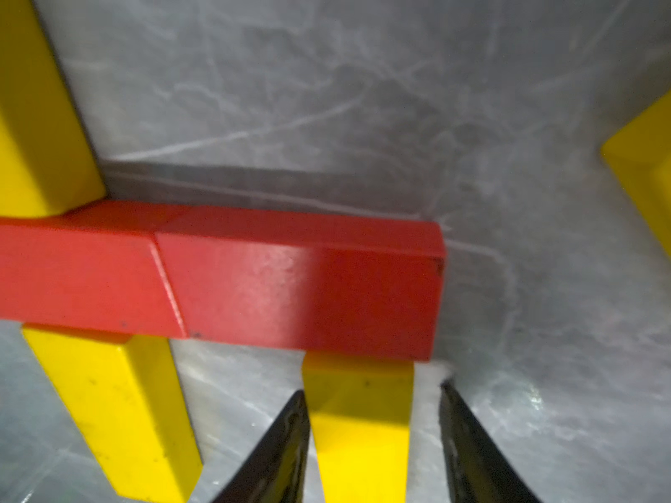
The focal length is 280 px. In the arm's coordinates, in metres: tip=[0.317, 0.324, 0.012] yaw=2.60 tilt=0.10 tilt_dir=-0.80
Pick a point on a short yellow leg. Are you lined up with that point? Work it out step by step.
Short yellow leg: at (360, 418)
Going straight down, the gripper lands at: (363, 408)
Error right in the picture ≈ 0.001 m
Error up in the picture ≈ 0.011 m (measured in the arm's xy plane; from this camera angle, the point appears below the landing spot)
Picture right, in the arm's axes = (cos(yaw), sin(yaw)) = (cos(2.60), sin(2.60)) = (-0.857, 0.516)
Picture up, in the arm's axes = (-sin(yaw), cos(yaw)) = (-0.516, -0.857)
Move = error right × picture right + error up × picture up = 0.001 × (-0.857, 0.516) + 0.011 × (-0.516, -0.857) = (-0.007, -0.009) m
Goal = tip + move = (0.317, 0.324) + (-0.007, -0.009) = (0.310, 0.315) m
Distance to move = √((-0.007)² + (-0.009)²) = 0.011 m
Lined up (within 0.02 m)? 0.011 < 0.02, so yes
